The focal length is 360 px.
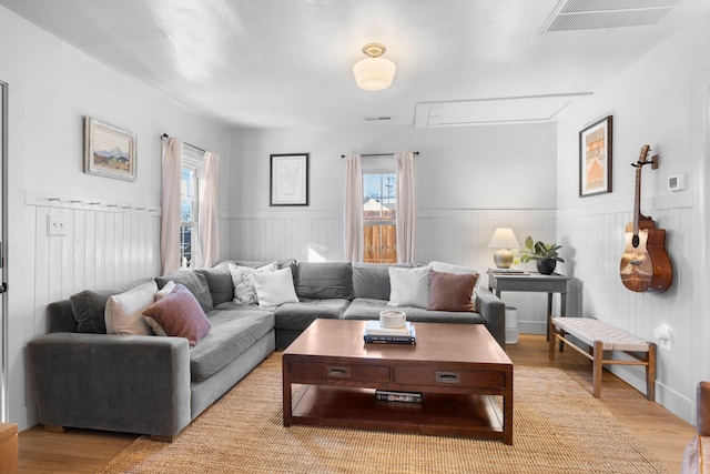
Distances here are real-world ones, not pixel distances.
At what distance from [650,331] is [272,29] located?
10.8 ft

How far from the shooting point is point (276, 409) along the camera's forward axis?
7.70 feet

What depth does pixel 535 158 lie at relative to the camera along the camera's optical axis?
4.20m

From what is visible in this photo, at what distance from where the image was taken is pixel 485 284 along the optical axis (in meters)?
4.31

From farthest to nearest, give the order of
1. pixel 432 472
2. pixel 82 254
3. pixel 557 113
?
1. pixel 557 113
2. pixel 82 254
3. pixel 432 472

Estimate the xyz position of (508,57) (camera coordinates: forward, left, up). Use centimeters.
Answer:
(265, -112, 131)

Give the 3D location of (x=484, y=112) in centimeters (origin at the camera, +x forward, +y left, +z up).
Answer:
(383, -136, 131)

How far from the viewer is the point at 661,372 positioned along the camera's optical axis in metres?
2.47

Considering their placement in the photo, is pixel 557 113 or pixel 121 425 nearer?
pixel 121 425

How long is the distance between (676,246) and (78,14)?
396 cm

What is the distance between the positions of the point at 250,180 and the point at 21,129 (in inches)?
102

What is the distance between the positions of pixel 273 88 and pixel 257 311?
203 cm

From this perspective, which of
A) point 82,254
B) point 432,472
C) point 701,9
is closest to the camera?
point 432,472

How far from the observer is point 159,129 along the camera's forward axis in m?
3.40

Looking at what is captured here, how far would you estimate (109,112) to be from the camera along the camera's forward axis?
111 inches

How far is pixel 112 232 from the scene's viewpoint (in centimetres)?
283

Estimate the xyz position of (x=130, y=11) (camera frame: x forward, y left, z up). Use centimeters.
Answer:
(209, 129, 130)

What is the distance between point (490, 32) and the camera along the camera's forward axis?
2.32 metres

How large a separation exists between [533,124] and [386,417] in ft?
12.0

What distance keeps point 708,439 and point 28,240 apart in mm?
3368

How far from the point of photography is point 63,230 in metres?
2.39

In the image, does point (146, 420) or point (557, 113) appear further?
point (557, 113)

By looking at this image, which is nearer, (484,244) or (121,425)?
(121,425)
